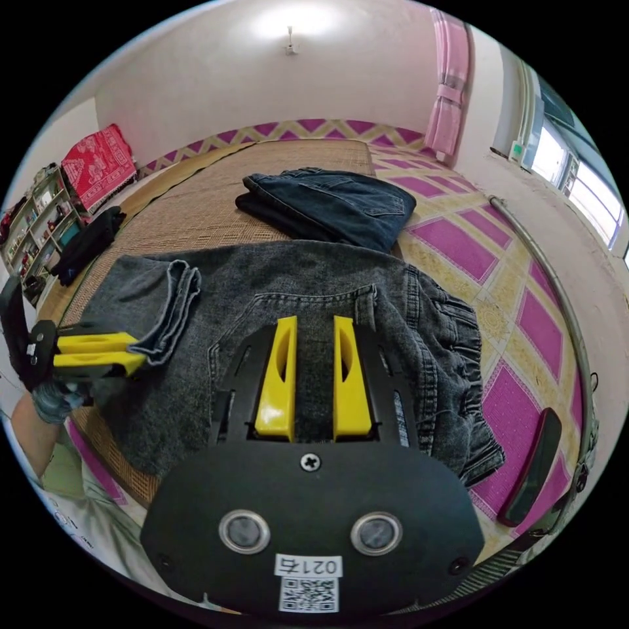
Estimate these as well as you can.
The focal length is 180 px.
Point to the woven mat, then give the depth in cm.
[197, 222], 36.6 centimetres

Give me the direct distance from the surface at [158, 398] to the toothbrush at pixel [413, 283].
I can't spot any toothbrush.

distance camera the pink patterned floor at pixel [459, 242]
Maybe 31.2 centimetres.

